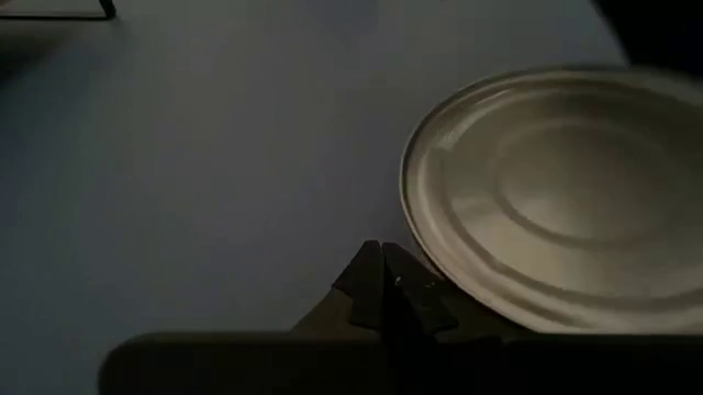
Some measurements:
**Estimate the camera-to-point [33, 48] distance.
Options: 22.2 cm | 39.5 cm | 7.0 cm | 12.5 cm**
22.2 cm

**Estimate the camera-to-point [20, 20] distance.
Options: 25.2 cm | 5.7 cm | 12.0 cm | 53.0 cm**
25.2 cm

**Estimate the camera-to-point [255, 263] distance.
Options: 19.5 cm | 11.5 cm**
11.5 cm

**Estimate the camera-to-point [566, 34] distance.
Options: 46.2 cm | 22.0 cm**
22.0 cm

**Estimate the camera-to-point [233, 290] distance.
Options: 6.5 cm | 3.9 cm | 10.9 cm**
10.9 cm

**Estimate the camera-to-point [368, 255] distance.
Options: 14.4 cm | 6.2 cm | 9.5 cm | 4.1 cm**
9.5 cm

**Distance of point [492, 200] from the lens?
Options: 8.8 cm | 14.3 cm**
8.8 cm

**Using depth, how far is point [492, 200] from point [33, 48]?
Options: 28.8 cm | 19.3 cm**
28.8 cm

